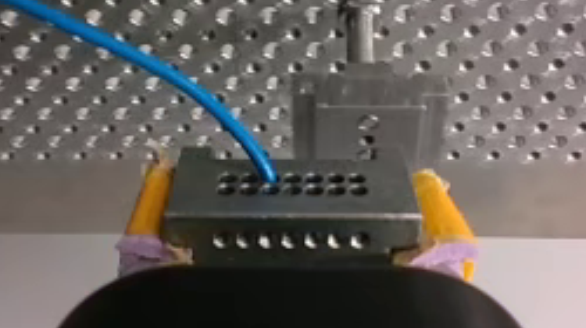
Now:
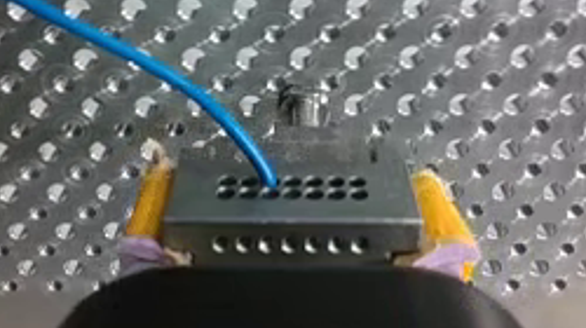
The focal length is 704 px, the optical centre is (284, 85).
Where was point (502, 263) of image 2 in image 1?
[526, 138]
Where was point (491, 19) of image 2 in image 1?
out of view
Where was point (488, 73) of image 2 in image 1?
out of view
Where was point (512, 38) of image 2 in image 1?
out of view
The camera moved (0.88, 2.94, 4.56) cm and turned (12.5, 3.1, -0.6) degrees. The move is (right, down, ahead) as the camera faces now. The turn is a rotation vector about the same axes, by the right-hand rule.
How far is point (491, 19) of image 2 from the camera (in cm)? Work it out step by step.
Match in image 1: out of view, so can't triangulate
Depth by eye ~ 25.2 cm
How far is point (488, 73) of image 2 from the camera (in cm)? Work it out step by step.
Match in image 1: out of view, so can't triangulate
Depth by eye ~ 26.3 cm
